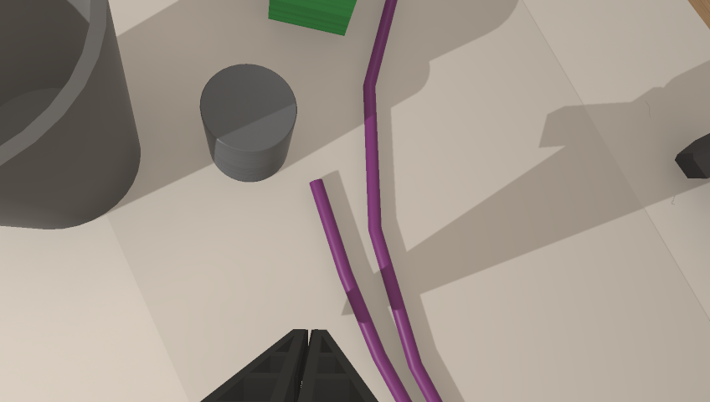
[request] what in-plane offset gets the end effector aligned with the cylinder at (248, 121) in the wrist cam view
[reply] Move 1.9 centimetres left and 7.4 centimetres up.
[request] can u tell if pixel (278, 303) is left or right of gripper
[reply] Going by the photo, left.
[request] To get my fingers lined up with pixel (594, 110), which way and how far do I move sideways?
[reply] Just about 13.6 centimetres right.
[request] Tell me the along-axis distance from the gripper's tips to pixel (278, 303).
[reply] 1.5 centimetres forward.
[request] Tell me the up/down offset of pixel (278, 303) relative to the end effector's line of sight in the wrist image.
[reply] Pixel (278, 303) is 0.9 centimetres up.
